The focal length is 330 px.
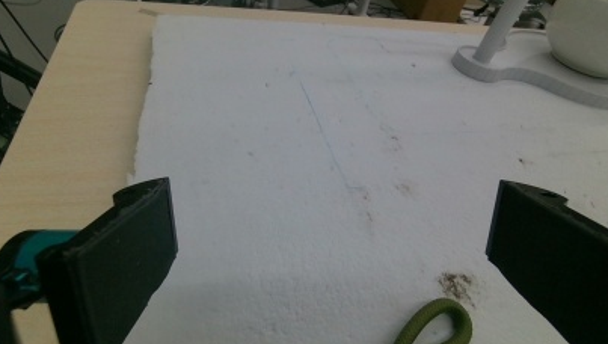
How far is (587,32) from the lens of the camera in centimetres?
37.4

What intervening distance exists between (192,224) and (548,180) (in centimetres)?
28.3

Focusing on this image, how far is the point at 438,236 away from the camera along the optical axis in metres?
0.21

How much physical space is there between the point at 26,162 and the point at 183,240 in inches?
5.18

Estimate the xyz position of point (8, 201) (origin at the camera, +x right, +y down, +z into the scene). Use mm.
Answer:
(-178, 18, 192)

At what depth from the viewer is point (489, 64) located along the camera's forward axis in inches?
14.90

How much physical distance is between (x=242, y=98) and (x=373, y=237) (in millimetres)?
157

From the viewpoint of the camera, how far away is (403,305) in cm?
17.7

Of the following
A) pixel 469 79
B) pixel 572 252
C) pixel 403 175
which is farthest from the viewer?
pixel 469 79

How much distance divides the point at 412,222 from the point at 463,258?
0.04 metres

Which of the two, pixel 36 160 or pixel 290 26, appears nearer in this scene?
pixel 36 160

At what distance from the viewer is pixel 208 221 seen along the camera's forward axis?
191 mm

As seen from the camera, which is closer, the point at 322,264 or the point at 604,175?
the point at 322,264

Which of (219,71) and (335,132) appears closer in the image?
(335,132)

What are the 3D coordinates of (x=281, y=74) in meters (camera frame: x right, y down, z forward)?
(-0.021, -0.092, 0.311)

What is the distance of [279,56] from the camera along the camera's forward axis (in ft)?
1.09

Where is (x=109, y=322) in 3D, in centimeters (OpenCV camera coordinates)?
(-3.6, 2.8, 6.0)

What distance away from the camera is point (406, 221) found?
217 mm

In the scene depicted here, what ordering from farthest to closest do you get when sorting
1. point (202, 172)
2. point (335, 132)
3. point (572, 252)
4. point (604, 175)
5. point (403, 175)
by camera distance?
point (604, 175) → point (335, 132) → point (403, 175) → point (202, 172) → point (572, 252)

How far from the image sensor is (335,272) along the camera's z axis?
184 mm

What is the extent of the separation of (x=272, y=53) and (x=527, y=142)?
26.0 cm

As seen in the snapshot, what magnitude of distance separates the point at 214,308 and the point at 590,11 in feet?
1.58

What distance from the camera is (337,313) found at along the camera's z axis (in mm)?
168
